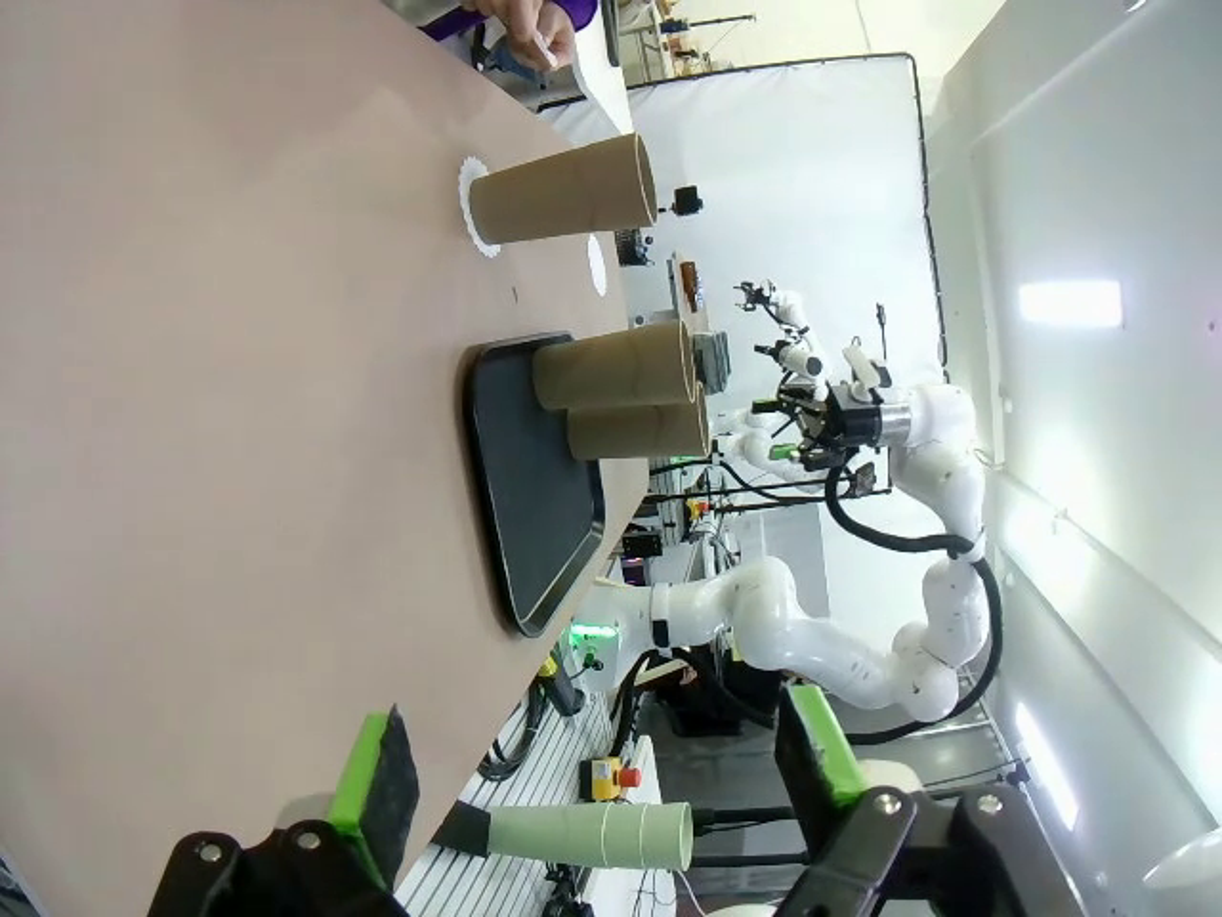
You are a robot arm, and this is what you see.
Prompt: Estimate the cups at [611, 363]'s real width, not how big it looks in the image. Give it in cm. Round it.
Response: 7 centimetres

Prompt: real length of the cups at [611, 363] in cm? Round it.
Response: 16 centimetres

